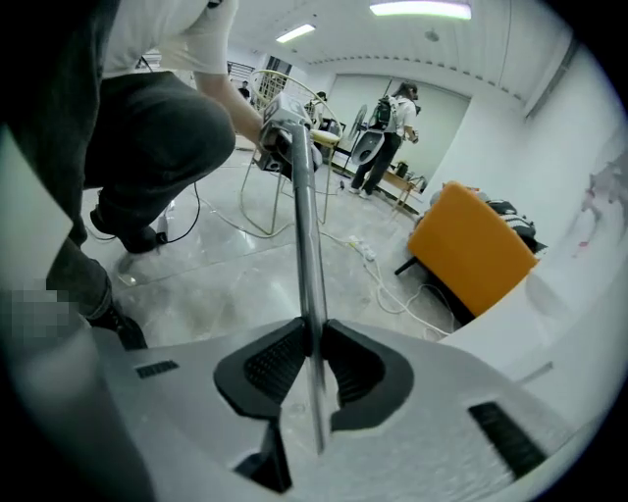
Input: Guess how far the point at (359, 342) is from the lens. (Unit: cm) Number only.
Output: 7.1
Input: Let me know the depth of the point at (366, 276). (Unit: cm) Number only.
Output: 64.9
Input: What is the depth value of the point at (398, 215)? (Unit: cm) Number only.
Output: 194.9
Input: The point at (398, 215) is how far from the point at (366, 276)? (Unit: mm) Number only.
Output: 1715
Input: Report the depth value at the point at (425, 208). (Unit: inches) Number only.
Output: 91.2
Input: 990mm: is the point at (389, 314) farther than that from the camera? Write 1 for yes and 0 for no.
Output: 0
